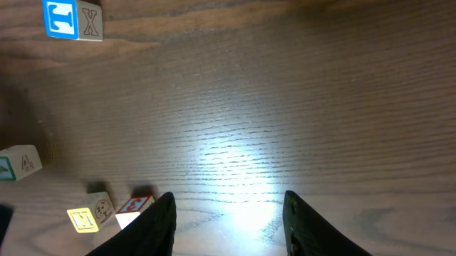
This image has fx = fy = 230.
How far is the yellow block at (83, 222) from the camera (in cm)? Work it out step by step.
True size ~ 3.0 cm
Opposite edges: (77, 208), (88, 232)
Size in the image = sqrt((88 - 77)**2 + (232 - 208)**2) = 26 px
Distance = focal length * true size / size in the image = 230 * 3.0 / 26 = 26.5 cm
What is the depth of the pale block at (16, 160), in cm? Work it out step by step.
True size ~ 3.6 cm
Opposite edges: (12, 146), (22, 177)
Size in the image = sqrt((22 - 12)**2 + (177 - 146)**2) = 33 px
Distance = focal length * true size / size in the image = 230 * 3.6 / 33 = 25.1 cm
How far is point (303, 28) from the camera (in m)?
0.181
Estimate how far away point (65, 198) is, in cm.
28.4
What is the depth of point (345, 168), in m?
0.210
